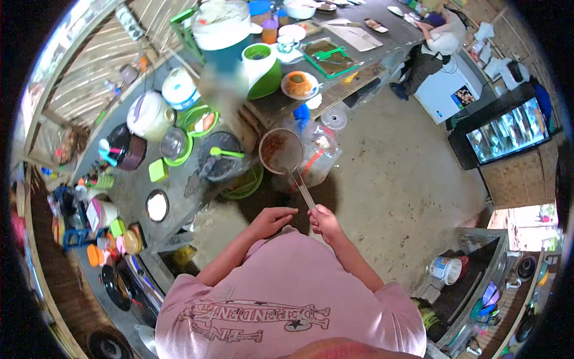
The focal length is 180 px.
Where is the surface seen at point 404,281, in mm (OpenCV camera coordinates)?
(1290, 1067, 1548)

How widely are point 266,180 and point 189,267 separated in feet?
3.554

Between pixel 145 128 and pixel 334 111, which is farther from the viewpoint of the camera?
pixel 334 111

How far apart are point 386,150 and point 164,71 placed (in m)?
2.063

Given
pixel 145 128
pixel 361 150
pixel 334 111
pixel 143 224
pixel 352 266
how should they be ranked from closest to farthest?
1. pixel 352 266
2. pixel 145 128
3. pixel 143 224
4. pixel 334 111
5. pixel 361 150

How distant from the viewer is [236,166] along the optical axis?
2.971 ft

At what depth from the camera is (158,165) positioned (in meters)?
0.853

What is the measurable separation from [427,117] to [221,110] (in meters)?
2.444

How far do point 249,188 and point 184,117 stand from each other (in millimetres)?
679

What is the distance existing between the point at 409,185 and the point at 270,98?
1777 millimetres

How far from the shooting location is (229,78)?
71.4 cm

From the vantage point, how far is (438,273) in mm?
1400

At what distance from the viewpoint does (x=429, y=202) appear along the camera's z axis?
1.709 meters

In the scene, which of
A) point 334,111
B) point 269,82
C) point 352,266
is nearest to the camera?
point 352,266

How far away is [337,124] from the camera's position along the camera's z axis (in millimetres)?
1427

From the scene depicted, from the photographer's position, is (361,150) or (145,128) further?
(361,150)

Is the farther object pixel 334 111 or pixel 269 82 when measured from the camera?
pixel 334 111

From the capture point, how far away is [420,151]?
5.860 feet

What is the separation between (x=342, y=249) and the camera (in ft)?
1.651

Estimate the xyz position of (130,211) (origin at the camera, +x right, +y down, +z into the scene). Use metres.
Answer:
(-1.038, 0.162, 0.850)

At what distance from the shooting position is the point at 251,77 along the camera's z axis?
24.93 inches

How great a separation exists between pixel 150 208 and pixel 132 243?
0.873 ft

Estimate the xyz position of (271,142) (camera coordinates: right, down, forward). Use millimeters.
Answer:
(-61, -146, 593)
